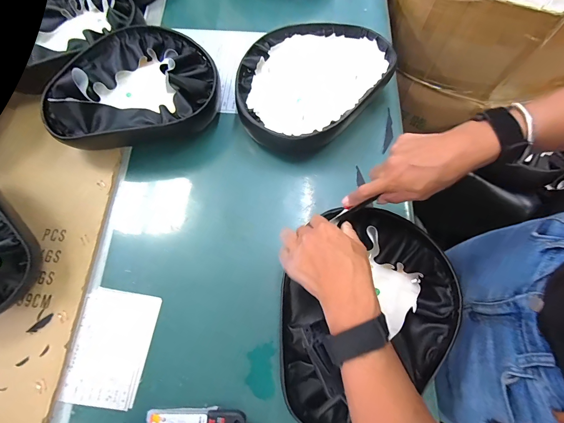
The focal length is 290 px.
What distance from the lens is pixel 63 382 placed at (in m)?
0.41

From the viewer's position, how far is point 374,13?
0.64 m

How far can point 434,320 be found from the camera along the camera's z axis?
1.179 ft

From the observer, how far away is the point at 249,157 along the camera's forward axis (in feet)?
1.74

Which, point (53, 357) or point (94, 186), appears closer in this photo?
point (53, 357)

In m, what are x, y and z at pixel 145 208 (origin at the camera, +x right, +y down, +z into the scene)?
(-0.232, -0.005, 0.491)

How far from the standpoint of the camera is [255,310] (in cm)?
43.8

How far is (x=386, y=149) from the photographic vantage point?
0.52 meters

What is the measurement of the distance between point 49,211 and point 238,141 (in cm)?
33.9

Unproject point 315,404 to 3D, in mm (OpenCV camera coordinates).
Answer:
(40, 229, 343)

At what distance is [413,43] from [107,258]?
0.81 metres

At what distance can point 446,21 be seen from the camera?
634 mm

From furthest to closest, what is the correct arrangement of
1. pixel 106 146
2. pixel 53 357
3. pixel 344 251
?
pixel 106 146 > pixel 53 357 > pixel 344 251

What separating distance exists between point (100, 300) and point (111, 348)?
0.07m

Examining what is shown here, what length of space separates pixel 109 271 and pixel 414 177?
0.46 metres

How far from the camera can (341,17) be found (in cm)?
65.4

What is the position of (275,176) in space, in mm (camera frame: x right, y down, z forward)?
(-11, -62, 512)

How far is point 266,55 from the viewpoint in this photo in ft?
1.69

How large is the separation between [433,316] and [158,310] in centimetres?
38.7

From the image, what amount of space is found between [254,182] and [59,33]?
1.632 feet

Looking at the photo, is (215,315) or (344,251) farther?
(215,315)

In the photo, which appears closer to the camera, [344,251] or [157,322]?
[344,251]

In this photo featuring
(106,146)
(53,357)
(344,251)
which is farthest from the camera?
(106,146)
